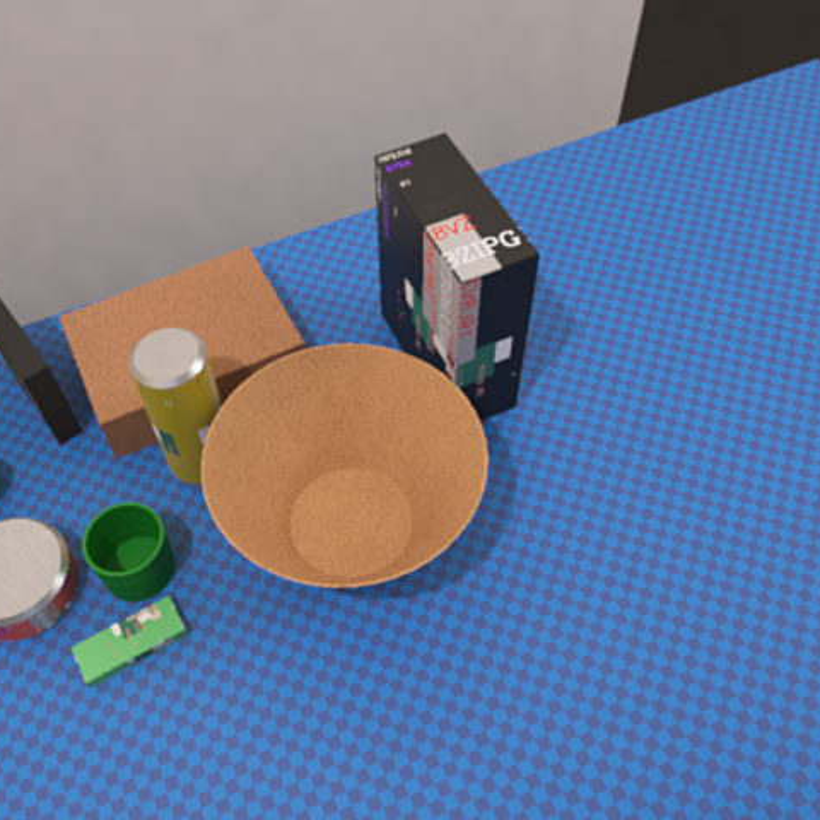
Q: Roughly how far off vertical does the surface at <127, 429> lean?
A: Roughly 0 deg.
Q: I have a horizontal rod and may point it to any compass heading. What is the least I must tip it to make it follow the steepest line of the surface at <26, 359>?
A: Roughly 0 deg.
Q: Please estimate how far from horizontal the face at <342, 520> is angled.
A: Roughly 0 deg.
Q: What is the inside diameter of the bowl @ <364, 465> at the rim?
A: Roughly 18.7 cm.
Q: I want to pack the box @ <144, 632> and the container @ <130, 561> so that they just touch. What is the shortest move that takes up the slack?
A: Roughly 1.0 cm.
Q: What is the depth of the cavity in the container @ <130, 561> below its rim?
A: Roughly 4.6 cm.
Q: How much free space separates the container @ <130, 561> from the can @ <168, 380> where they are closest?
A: Roughly 4.6 cm.
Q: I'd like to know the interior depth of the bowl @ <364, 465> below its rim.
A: Roughly 9.2 cm.
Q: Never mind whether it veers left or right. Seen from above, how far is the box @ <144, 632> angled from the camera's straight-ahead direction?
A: Roughly 58 deg.
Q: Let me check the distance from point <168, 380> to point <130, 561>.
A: Roughly 15.6 cm.
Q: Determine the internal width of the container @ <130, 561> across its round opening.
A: Roughly 5.2 cm.
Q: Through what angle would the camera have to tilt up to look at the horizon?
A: Roughly 55 deg.
